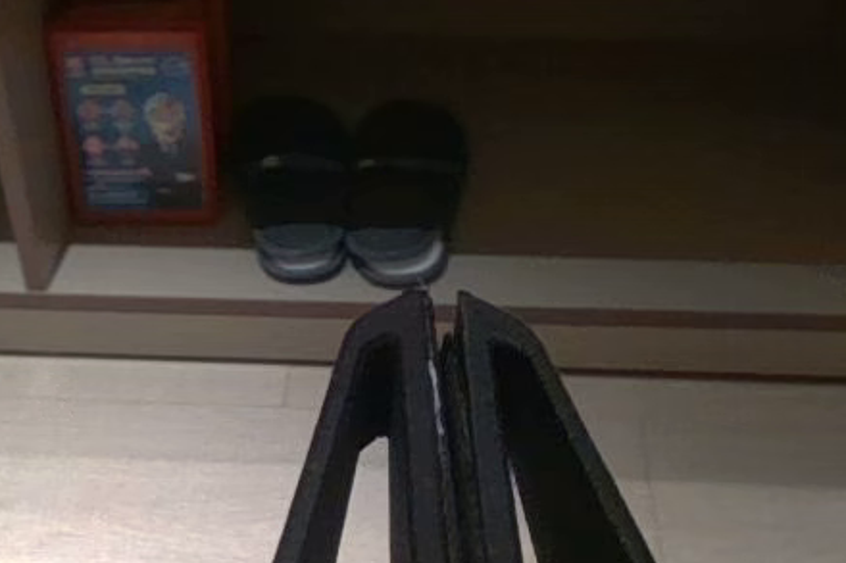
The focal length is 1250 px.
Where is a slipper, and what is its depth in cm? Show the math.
Position in the image: (414, 150)
Edges: (351, 188), (460, 200)
Span in pixels = √((460 − 351)² + (200 − 188)²) = 110 px
Actual span ≈ 10.1 cm
Distance from the camera = focal length × actual span / span in pixels = 1250 × 10.1 / 110 = 114.8 cm
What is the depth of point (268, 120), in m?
1.238
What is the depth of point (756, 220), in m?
1.163
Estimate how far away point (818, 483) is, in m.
1.014
